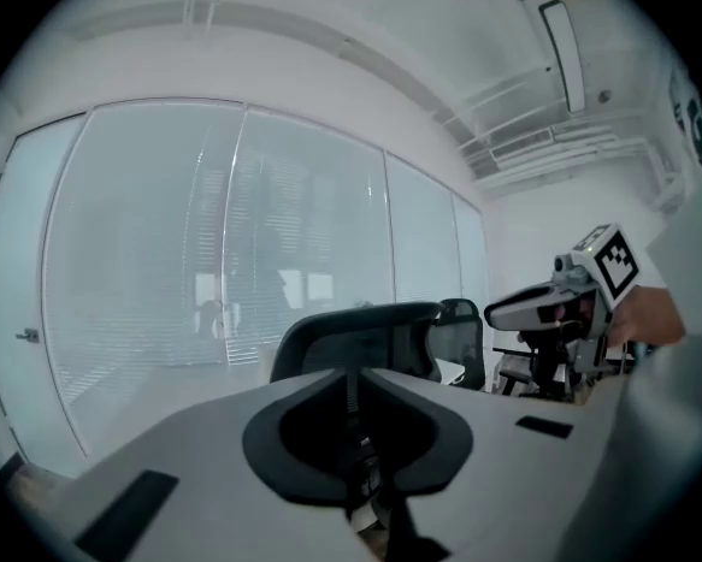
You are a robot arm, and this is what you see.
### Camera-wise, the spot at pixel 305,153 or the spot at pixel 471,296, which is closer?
The spot at pixel 305,153.

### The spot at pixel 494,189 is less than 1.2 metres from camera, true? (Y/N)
N.

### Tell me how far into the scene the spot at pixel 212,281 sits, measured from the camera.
0.73 metres.

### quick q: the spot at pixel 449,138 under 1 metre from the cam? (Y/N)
N.

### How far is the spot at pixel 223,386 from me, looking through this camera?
0.69 metres.

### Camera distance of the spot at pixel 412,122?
1.69 metres.

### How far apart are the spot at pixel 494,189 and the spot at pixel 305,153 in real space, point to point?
3.35 metres.

